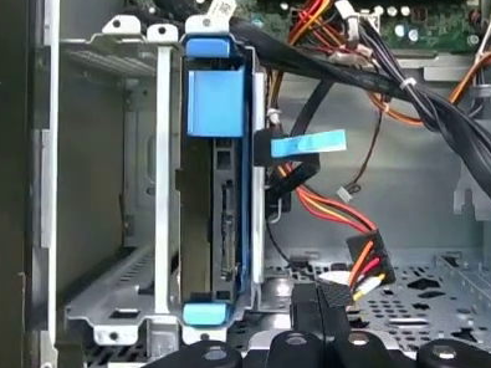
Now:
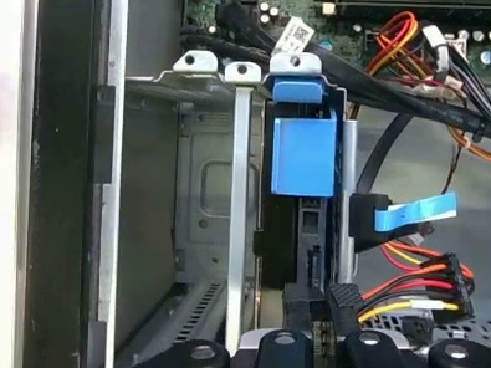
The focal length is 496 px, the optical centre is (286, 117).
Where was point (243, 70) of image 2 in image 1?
[162, 31]
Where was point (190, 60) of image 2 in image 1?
[117, 24]
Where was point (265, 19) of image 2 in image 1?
[200, 0]
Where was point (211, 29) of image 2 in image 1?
[151, 10]
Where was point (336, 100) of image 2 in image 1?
[246, 57]
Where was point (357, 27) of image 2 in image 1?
[284, 6]
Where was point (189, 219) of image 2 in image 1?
[137, 187]
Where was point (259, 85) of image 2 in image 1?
[177, 44]
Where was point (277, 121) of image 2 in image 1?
[191, 73]
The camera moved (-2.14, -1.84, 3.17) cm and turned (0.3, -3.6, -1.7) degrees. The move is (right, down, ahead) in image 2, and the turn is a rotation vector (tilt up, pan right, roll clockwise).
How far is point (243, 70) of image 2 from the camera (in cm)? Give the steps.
Match in image 1: (162, 31)
Lens distortion: small
With the camera's turn undone = (162, 31) rotated by (-0.3, 3.6, 1.7) degrees = (197, 32)
Shift in x = 197 - 243 = -46 px
Pixels from centre = 197 - 286 = -89 px
Depth = (focal length × move right - pixels from centre × move ahead) / shift = (496 × (-2.14) - (-89) × 3.17) / (-46) = (-1061.44 - (-282.13)) / (-46) = -779.31 / (-46) = 16.9 cm
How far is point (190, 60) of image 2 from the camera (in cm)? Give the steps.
Match in image 1: (117, 24)
Lens distortion: small
With the camera's turn undone = (117, 24) rotated by (-0.3, 3.6, 1.7) degrees = (154, 24)
Shift in x = 154 - 190 = -36 px
Pixels from centre = 154 - 286 = -132 px
Depth = (focal length × move right - pixels from centre × move ahead) / shift = (496 × (-2.14) - (-132) × 3.17) / (-36) = (-1061.44 - (-418.44)) / (-36) = -643 / (-36) = 17.9 cm
